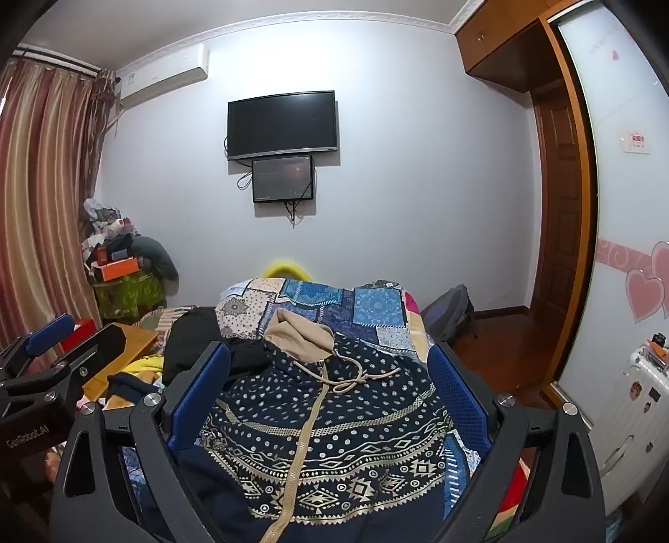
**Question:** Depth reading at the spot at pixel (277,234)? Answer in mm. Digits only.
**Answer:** 1695

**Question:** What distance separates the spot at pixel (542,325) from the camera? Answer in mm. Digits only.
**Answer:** 1567

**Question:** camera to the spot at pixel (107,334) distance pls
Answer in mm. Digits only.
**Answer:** 100

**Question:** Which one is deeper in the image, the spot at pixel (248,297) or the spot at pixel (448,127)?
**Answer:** spot at pixel (448,127)

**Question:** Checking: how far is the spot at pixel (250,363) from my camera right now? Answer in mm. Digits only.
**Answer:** 594

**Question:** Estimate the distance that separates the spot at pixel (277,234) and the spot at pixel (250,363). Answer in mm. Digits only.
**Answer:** 1216

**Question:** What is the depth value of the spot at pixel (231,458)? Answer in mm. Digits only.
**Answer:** 279

